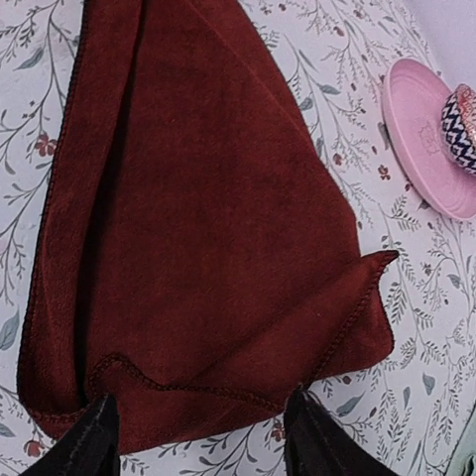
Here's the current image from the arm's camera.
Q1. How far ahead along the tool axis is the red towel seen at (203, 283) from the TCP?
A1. ~11.3 cm

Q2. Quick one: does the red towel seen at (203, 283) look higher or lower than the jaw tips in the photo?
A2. higher

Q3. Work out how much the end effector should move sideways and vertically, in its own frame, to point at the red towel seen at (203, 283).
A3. right: 0.3 cm, then down: 2.7 cm

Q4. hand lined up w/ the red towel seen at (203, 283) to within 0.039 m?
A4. yes

